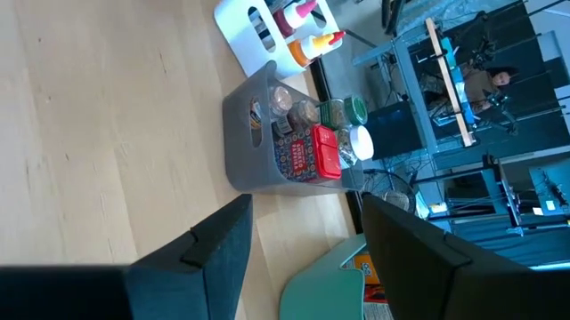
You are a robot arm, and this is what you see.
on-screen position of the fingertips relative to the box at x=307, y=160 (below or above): below
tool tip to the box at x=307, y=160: 0.241 metres
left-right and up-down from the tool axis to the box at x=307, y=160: right 0.018 metres; down 0.069 metres
